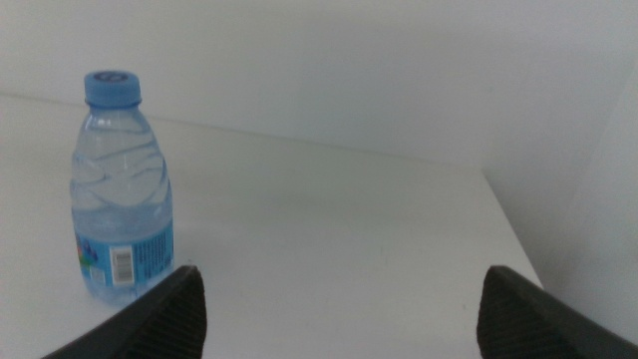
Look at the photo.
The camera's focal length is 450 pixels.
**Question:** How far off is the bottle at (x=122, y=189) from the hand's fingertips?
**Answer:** Approx. 22.0 cm

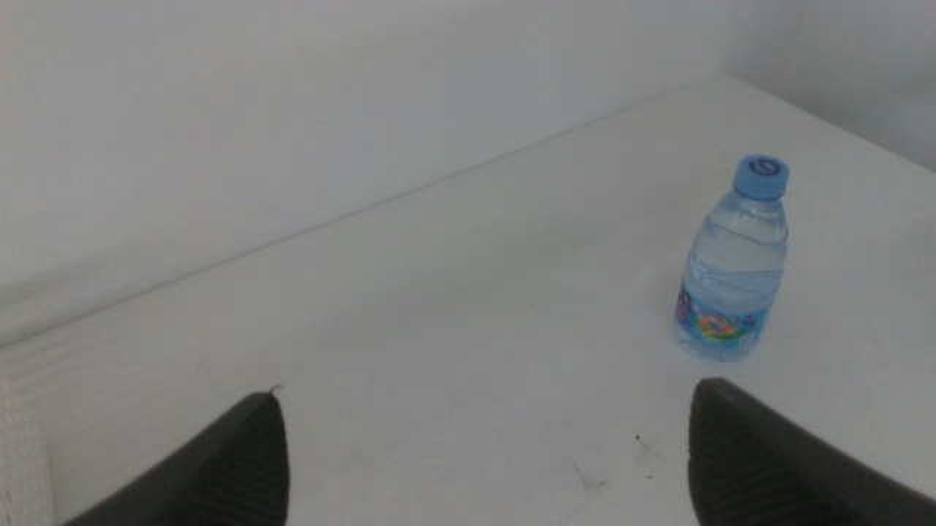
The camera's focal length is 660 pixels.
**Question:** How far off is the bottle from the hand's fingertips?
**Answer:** Approx. 36.9 cm

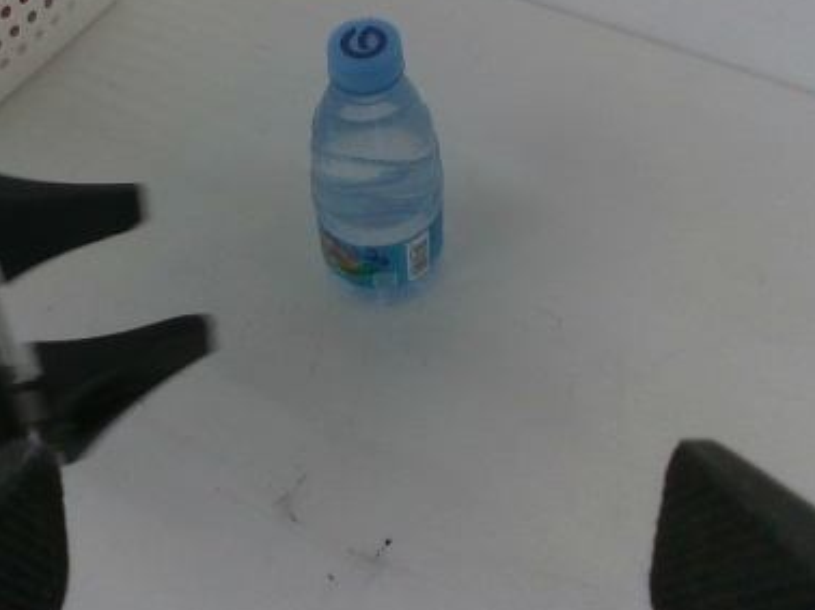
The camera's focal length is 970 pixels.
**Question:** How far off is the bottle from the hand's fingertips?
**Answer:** Approx. 33.5 cm

